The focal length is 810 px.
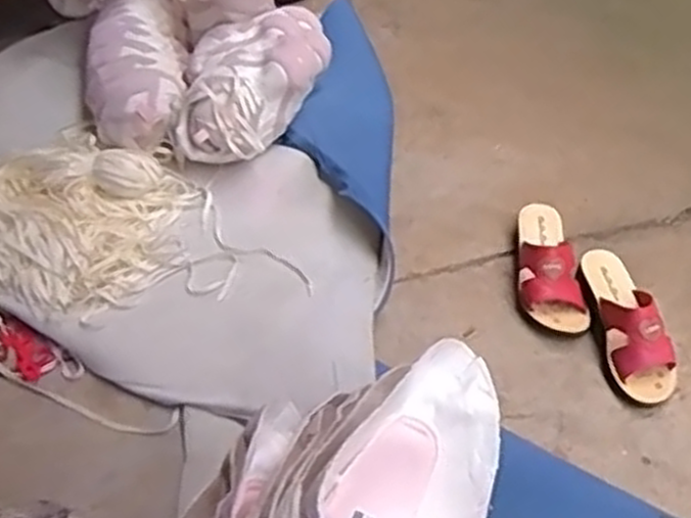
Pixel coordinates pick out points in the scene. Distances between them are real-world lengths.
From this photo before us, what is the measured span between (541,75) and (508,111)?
0.137 m

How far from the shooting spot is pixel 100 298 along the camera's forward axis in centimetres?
108.6

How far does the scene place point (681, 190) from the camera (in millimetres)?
1282

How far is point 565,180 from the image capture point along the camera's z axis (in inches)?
50.43

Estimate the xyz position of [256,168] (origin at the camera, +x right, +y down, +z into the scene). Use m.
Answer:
(-0.138, -0.140, 1.247)

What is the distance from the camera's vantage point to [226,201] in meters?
1.215

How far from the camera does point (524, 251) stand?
3.695 ft

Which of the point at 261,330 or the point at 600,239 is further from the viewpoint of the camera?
the point at 600,239

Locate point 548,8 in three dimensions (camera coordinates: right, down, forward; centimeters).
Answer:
(41.3, -50.9, 164.9)

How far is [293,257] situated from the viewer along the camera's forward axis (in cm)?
113.4

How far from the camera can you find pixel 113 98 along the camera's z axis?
1.202 meters

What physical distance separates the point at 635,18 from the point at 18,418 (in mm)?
1363

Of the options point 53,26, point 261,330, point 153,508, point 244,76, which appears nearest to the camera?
point 153,508

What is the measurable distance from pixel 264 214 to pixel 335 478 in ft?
1.931

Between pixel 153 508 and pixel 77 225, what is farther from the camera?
pixel 77 225

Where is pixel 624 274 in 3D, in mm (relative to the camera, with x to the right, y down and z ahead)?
(383, 21, 1110)

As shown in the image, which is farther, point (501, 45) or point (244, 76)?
point (501, 45)

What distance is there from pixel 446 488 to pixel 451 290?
0.482 meters

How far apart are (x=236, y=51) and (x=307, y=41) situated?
4.40 inches

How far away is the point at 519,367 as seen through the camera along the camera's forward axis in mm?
1070

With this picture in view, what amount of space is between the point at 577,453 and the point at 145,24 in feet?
2.975

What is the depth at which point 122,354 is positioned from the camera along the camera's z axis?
104.6 cm

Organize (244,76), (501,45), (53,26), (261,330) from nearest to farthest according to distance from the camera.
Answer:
(261,330)
(244,76)
(53,26)
(501,45)
